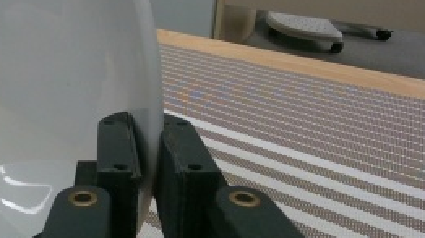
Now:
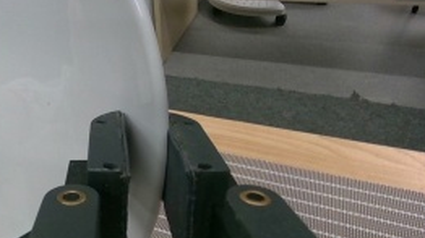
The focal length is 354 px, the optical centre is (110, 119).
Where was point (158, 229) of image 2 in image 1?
[246, 104]
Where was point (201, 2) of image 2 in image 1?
[259, 21]
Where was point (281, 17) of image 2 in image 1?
[338, 44]
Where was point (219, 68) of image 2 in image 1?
hidden
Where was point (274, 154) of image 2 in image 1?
[342, 78]
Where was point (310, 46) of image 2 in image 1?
hidden
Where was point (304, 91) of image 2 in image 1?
hidden
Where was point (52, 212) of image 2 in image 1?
on the gripper
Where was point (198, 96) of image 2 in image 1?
hidden
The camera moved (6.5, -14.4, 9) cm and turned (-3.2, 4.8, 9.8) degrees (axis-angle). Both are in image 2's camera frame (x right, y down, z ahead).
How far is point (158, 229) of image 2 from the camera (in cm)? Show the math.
Same point in image 1: (246, 104)
Lens distortion: small
With the camera's turn undone = (246, 104) rotated by (3.2, -4.8, -9.8) degrees = (208, 65)
Shift in y = 65 − 229 = -164 px
Pixels from centre = 65 − 119 = -54 px
Depth = (focal length × move down − pixels from centre × move ahead) / shift = (354 × (-14.4) − (-54) × 9) / (-164) = (-5097.6 − (-486)) / (-164) = -4611.6 / (-164) = 28.1 cm
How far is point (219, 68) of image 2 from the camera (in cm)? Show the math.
Same point in image 1: hidden, so can't triangulate
Estimated depth ≈ 150.9 cm
